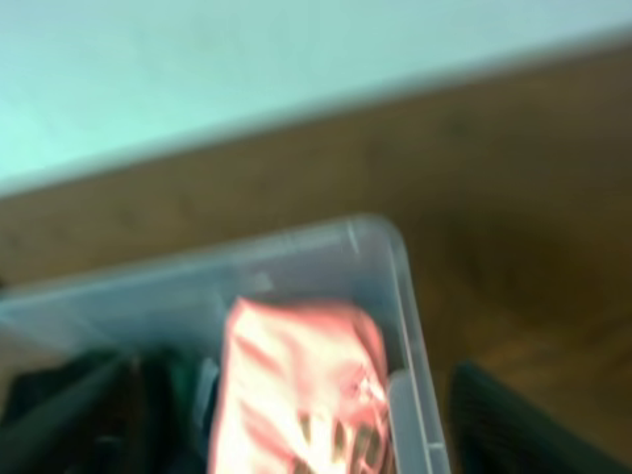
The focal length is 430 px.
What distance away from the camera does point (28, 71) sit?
47.2cm

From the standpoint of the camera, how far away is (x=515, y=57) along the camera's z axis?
0.489m

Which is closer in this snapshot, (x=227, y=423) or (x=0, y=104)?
(x=227, y=423)

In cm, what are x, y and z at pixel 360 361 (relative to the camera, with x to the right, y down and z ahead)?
(3.1, 8.8, 30.4)

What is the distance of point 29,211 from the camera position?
0.624m

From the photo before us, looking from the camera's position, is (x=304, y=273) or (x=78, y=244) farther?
(x=78, y=244)

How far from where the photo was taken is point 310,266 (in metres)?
0.321

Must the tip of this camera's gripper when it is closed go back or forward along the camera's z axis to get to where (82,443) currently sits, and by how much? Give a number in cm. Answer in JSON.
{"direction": "back", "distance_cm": 2.7}

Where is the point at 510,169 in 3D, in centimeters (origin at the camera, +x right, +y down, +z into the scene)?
(19.1, -6.7, 43.0)

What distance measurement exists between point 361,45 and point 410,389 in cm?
36.9

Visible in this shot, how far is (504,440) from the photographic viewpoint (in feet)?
0.214

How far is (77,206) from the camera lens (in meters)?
0.597

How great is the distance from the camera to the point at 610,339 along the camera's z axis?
0.335 metres

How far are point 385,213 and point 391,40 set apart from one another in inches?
7.45

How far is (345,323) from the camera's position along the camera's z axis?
316 mm

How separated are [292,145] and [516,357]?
336 mm

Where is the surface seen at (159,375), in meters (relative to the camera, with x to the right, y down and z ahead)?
(-0.133, 0.118, 0.356)

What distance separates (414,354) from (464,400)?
0.168m

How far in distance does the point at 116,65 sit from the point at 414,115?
34.5 cm

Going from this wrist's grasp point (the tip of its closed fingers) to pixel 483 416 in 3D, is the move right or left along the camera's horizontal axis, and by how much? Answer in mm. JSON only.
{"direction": "right", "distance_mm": 34}

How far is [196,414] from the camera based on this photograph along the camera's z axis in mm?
366

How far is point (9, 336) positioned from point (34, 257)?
9.22 inches

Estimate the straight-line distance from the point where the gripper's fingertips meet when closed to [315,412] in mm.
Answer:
217

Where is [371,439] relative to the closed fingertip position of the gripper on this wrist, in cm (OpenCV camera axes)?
(4.2, 10.0, 19.1)

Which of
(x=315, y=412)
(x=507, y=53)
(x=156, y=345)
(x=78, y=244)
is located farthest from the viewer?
(x=78, y=244)

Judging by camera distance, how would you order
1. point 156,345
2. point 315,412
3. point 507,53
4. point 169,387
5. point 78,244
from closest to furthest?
point 315,412 < point 169,387 < point 156,345 < point 507,53 < point 78,244

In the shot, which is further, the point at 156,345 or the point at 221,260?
the point at 156,345
